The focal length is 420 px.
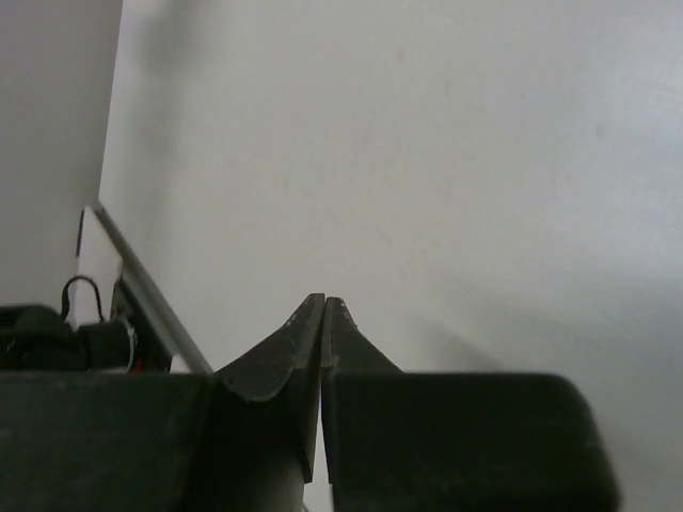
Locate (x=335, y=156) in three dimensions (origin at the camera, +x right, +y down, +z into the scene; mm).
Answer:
(-4, -69, 274)

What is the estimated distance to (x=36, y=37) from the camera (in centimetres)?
54.2

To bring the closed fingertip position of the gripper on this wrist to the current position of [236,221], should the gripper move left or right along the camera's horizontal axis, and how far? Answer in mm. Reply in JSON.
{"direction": "left", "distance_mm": 85}

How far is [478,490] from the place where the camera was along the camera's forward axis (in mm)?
30

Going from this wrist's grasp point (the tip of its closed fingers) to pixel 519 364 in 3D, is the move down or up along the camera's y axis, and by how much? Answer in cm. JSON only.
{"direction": "down", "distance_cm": 3.0}

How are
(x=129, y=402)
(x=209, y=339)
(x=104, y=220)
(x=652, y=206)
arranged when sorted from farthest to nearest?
1. (x=104, y=220)
2. (x=209, y=339)
3. (x=652, y=206)
4. (x=129, y=402)

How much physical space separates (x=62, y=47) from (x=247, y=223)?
0.45 meters

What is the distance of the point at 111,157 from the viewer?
61.4cm

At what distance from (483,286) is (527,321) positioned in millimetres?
26

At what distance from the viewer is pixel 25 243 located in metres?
0.67

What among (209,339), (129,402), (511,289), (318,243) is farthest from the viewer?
(209,339)

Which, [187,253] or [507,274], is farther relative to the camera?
[187,253]

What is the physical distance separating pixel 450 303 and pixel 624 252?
0.08 m

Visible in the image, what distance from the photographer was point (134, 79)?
0.54 metres

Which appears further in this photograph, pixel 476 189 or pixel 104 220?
pixel 104 220

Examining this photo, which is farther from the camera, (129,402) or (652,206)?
(652,206)

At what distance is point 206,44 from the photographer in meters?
0.40

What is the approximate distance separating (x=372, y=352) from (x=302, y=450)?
3.0 centimetres

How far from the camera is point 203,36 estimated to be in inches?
15.79

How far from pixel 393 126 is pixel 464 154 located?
2.00 inches

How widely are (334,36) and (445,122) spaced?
11.1 centimetres

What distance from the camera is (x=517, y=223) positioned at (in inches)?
7.50

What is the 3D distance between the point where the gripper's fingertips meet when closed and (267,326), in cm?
19.5

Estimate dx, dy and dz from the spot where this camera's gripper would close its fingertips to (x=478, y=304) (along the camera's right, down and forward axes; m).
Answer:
(0.073, 0.004, 0.055)

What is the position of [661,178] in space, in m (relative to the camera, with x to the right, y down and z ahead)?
(0.118, -0.031, 0.152)

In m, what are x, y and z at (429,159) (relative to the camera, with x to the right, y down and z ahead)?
(0.047, -0.055, 0.223)

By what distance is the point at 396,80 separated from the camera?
237 mm
